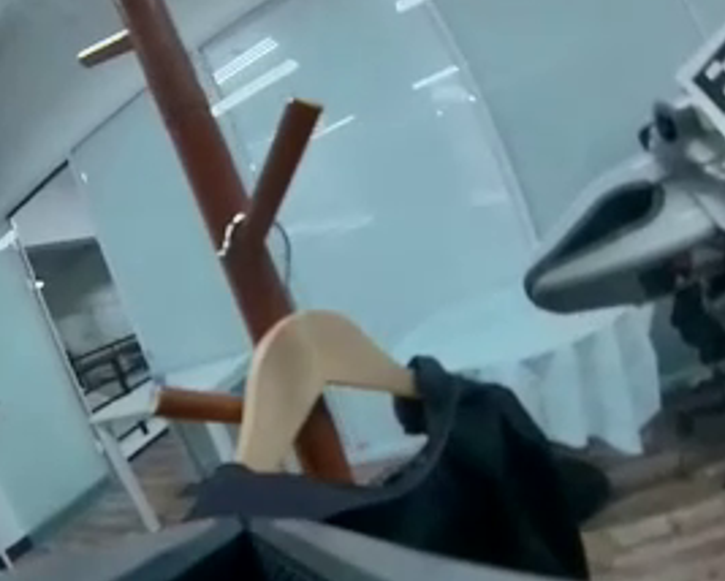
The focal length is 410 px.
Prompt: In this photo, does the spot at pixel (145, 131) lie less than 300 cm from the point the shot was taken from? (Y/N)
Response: Y.

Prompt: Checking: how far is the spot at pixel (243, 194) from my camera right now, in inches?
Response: Around 9.8 in.

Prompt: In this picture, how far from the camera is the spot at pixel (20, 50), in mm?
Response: About 2057 mm from the camera.

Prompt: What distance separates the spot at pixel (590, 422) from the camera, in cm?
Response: It's about 107.8 cm away.

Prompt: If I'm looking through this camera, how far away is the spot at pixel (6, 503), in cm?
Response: Roughly 174.8 cm from the viewpoint.

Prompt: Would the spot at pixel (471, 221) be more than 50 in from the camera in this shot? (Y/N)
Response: Y.

